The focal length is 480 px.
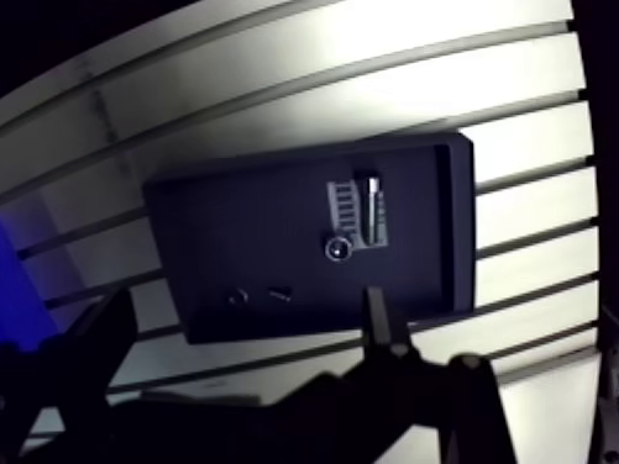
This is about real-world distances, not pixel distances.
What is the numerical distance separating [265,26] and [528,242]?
243 millimetres

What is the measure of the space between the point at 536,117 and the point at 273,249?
0.21 metres

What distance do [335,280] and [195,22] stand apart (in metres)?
0.20

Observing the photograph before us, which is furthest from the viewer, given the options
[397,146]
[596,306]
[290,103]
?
[596,306]

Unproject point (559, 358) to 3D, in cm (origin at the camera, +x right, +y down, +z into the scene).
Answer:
(22.1, 11.2, 36.9)

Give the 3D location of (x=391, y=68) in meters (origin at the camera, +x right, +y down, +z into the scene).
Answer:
(0.051, -0.105, 0.286)

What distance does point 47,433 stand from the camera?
1.422ft

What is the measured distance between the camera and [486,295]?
0.35 metres

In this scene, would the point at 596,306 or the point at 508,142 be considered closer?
the point at 508,142

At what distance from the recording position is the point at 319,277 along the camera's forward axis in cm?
33.6

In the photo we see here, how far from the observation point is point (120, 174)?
318 millimetres

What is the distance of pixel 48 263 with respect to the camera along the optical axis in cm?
35.0

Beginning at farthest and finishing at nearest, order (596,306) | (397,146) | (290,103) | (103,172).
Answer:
1. (596,306)
2. (103,172)
3. (290,103)
4. (397,146)

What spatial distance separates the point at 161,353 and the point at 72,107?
212mm

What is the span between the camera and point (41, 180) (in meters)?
0.33

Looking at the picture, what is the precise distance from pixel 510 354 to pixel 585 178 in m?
0.16

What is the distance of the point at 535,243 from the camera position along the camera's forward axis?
0.33 metres

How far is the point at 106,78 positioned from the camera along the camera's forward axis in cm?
29.6

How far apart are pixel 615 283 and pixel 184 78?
155.6cm

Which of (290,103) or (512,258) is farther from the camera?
(512,258)

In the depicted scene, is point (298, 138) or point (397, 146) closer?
point (397, 146)

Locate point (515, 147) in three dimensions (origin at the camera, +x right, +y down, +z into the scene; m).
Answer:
(0.141, -0.059, 0.301)

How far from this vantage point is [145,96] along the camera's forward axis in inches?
11.66
